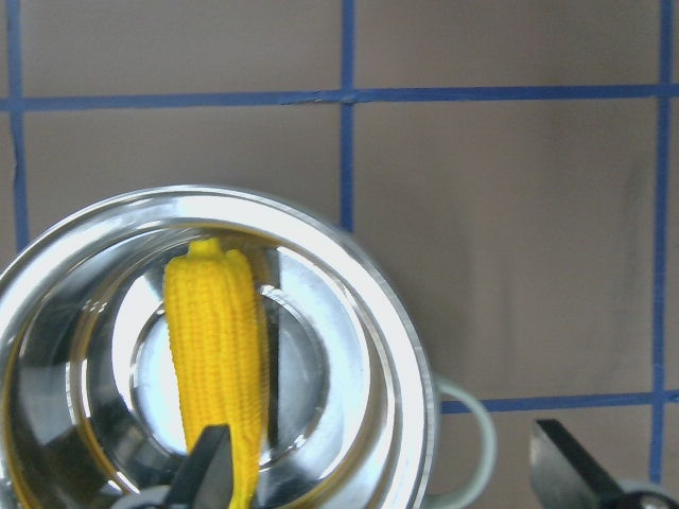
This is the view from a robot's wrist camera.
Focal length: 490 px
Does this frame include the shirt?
No.

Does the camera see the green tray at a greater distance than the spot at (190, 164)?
Not in the image.

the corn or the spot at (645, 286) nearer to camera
The corn.

